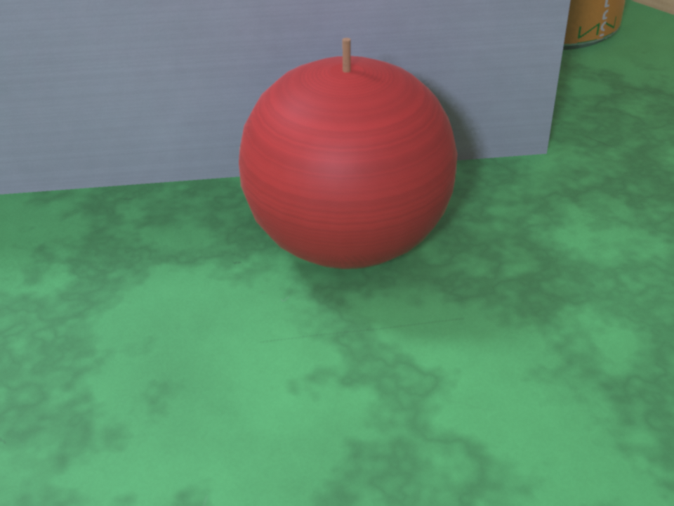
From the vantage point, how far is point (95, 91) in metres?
0.310

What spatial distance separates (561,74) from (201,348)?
0.234 metres

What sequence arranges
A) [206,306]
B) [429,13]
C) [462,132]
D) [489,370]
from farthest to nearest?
[462,132], [429,13], [206,306], [489,370]

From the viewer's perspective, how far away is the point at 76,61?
30.3cm

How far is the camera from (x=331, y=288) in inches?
11.19

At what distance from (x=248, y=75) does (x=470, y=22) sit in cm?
8.2

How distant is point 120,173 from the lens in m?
0.332

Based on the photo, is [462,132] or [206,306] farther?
[462,132]

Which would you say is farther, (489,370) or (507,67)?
(507,67)

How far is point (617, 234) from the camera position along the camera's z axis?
12.01 inches

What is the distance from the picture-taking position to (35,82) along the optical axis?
0.306m

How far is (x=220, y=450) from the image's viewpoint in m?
0.231

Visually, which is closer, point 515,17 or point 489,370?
point 489,370

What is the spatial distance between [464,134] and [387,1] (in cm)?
6.4

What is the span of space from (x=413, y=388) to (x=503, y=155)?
0.441 feet

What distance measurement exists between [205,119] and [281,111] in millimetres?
72

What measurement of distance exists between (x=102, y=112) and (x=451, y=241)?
0.136 meters

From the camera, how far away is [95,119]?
1.040 ft

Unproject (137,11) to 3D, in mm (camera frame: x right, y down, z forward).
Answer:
(-68, -83, 294)

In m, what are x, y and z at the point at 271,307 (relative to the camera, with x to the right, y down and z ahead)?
(-0.021, 0.018, 0.277)

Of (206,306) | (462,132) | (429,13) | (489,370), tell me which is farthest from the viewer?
(462,132)

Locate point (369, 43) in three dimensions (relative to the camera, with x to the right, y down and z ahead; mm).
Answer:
(12, -76, 311)

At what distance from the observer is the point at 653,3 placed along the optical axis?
0.465 m
